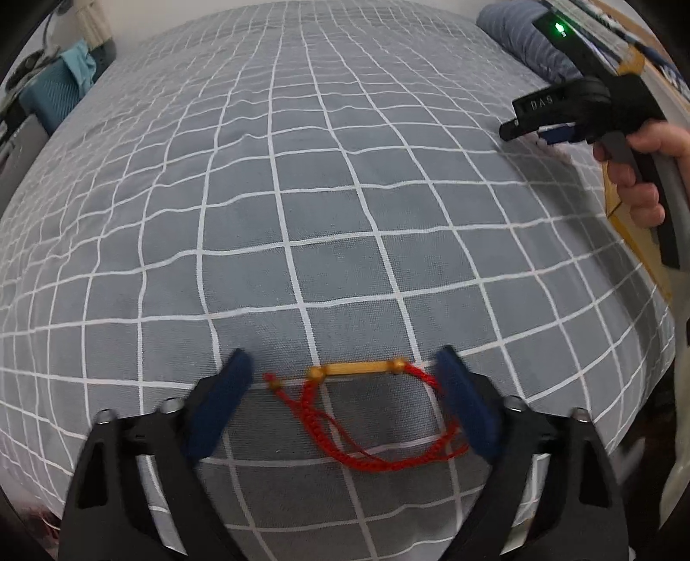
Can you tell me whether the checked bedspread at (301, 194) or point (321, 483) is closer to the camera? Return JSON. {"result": "point (321, 483)"}
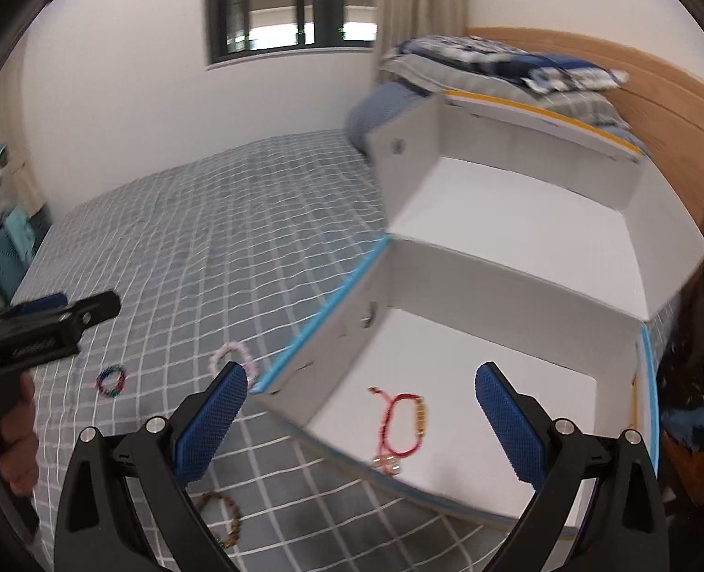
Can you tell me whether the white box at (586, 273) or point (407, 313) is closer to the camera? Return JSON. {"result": "white box at (586, 273)"}
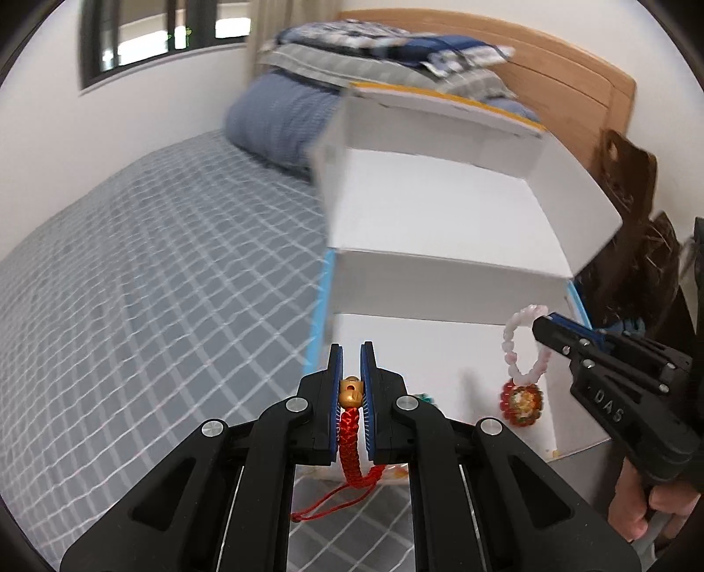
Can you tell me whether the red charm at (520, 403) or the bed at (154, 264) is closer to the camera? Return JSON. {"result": "red charm"}
